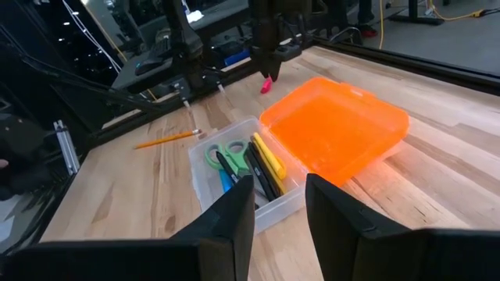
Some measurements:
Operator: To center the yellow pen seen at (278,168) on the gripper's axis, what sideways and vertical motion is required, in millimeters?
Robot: 21 to the right, 102 down
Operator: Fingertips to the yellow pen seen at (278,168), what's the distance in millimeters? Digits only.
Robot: 239
